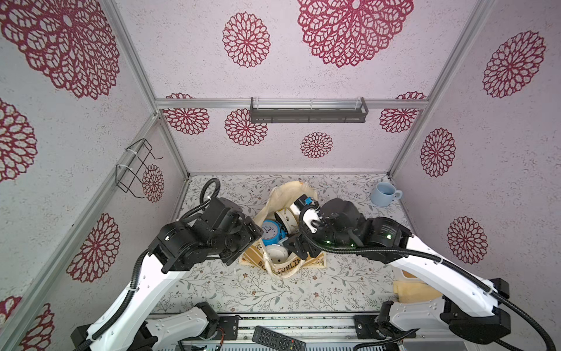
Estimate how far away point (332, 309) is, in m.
0.80
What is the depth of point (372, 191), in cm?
114.7
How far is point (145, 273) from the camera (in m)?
0.38
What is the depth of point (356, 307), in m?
0.80
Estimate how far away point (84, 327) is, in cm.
38.9
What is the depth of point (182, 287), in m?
0.85
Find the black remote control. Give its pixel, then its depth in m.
(261, 335), 0.723 m
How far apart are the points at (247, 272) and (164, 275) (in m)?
0.55
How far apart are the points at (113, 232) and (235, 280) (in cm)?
46.0
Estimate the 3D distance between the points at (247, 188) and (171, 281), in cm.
79.7
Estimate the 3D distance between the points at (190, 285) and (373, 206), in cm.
90.5
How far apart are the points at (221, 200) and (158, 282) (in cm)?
17.7
